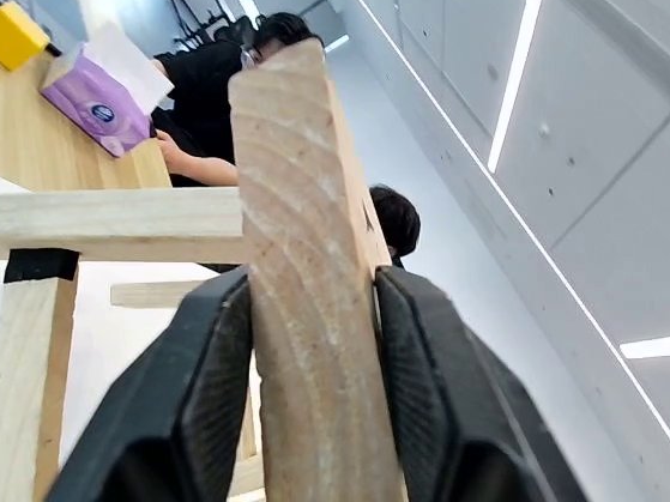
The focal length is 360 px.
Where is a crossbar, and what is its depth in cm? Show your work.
Position in the image: (68, 224)
Edge pixels: (79, 192), (79, 250)
Size in the image = 250 − 192 = 58 px
Physical size ≈ 2.3 cm
Depth = focal length × physical size / size in the image = 360 × 2.3 / 58 = 14.3 cm
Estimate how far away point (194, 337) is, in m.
0.065
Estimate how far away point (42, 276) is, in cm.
13.6
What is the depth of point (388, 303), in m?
0.079
